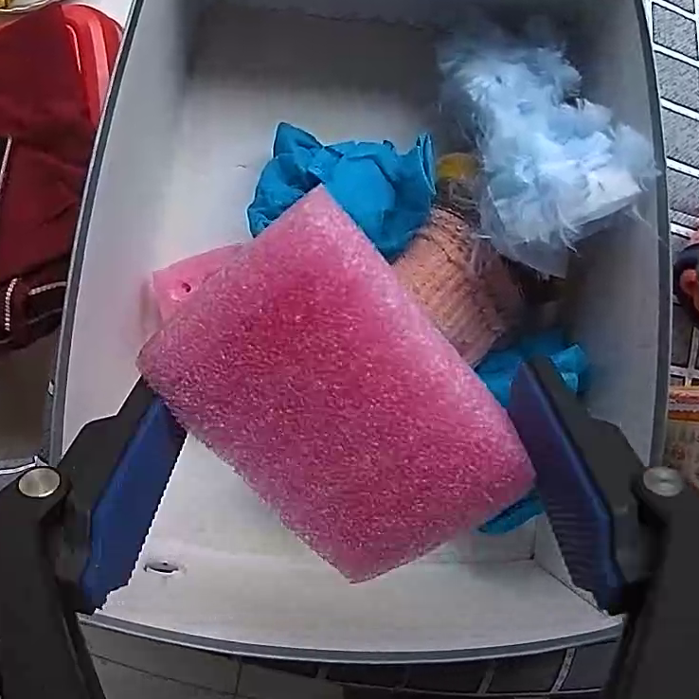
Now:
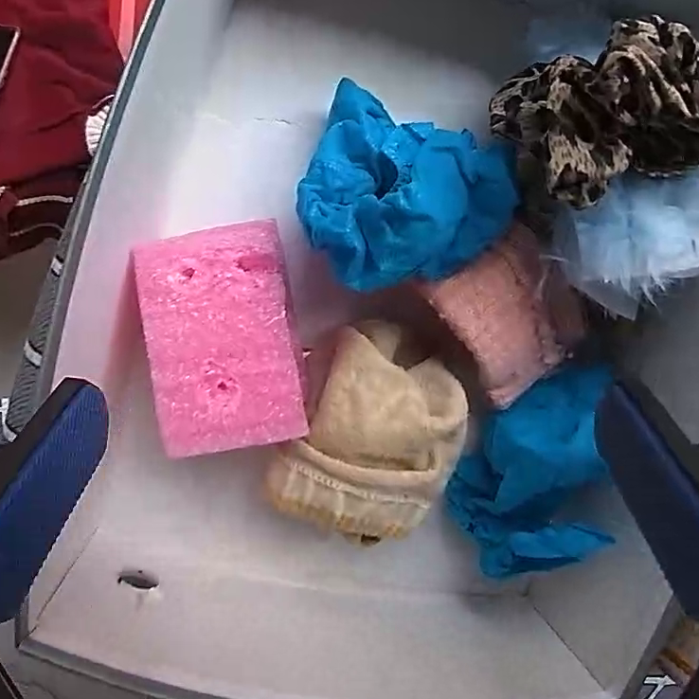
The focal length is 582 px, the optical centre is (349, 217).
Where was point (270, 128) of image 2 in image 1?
[229, 172]
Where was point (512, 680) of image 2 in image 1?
[516, 620]
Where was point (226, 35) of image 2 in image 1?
[182, 107]
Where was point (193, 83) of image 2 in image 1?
[161, 145]
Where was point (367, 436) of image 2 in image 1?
hidden
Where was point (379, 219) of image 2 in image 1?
hidden
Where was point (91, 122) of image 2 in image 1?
hidden
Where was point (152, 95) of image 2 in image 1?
[125, 149]
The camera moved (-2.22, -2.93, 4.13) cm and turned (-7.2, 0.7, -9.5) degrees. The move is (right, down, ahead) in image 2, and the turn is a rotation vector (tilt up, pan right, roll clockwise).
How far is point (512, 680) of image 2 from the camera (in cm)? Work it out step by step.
Match in image 1: (516, 620)
Lens distortion: too large to triangulate
Depth by eye ≈ 15.6 cm
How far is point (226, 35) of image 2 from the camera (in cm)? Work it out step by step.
Match in image 1: (182, 107)
Lens distortion: too large to triangulate
Depth by eye ≈ 23.4 cm
